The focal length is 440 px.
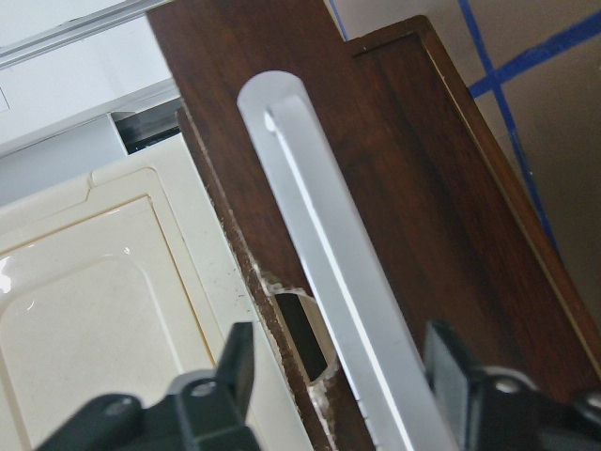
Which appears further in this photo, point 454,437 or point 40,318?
point 40,318

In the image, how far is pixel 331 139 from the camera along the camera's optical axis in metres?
0.190

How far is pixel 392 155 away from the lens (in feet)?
0.644

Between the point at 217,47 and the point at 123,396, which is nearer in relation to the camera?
the point at 123,396

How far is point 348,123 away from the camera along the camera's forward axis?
19.3 centimetres

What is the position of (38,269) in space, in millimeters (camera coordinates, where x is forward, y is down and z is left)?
(299, 31, 184)

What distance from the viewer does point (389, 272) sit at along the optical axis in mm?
190

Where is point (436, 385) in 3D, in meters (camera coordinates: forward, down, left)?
(0.134, 0.049, -0.039)

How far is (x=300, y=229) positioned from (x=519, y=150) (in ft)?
0.703

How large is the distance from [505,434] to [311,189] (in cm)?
8.8

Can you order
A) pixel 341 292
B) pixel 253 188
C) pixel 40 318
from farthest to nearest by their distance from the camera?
1. pixel 40 318
2. pixel 253 188
3. pixel 341 292

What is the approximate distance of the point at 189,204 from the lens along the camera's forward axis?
1.022 ft

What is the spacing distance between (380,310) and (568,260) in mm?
223

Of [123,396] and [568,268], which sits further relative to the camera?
[568,268]

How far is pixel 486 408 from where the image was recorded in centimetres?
9.6

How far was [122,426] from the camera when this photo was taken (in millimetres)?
93

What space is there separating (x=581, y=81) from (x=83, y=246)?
0.320m

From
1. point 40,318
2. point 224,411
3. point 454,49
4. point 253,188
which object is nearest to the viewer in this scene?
point 224,411

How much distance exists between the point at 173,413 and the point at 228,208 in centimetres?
9.4

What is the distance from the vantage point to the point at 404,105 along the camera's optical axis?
1.057 ft

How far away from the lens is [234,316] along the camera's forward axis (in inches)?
11.76

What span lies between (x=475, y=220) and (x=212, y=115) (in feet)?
0.671

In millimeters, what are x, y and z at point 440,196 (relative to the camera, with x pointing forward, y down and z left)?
(311, -19, -94)
